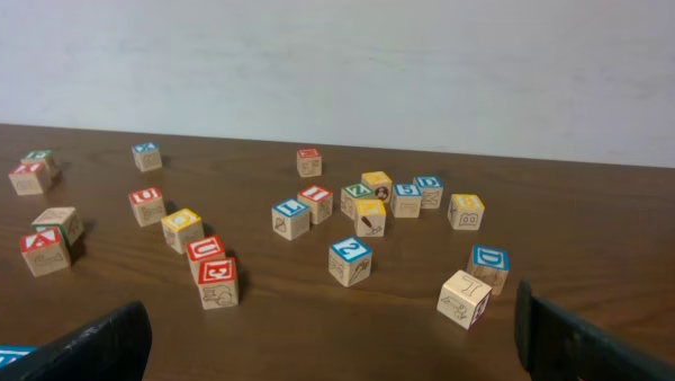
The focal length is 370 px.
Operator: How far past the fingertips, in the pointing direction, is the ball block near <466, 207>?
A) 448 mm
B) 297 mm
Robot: B
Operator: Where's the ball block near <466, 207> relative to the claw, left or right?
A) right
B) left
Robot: A
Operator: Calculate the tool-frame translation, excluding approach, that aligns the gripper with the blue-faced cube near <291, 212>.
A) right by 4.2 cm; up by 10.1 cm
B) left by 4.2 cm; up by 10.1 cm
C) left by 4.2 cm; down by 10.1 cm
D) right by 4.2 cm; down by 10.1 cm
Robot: C
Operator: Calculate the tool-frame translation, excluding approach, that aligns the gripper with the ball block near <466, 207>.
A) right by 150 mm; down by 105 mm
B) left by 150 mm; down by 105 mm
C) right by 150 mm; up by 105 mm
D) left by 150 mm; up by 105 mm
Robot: A
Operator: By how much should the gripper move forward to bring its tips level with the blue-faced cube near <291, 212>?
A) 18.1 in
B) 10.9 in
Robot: B
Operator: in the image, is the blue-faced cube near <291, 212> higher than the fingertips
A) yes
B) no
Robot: A
